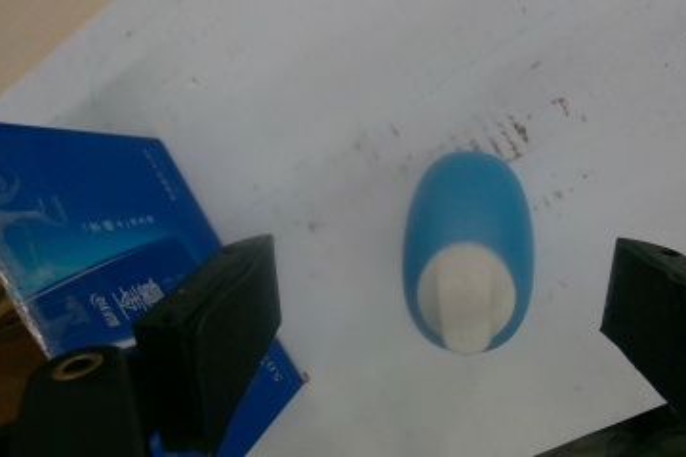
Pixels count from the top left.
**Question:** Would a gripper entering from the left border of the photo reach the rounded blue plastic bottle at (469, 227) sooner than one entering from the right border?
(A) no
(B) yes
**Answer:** A

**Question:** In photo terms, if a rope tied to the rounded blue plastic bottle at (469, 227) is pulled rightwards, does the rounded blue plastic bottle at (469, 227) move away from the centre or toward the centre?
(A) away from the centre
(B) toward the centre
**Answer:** A

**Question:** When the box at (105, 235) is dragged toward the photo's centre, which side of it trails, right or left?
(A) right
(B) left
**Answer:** B

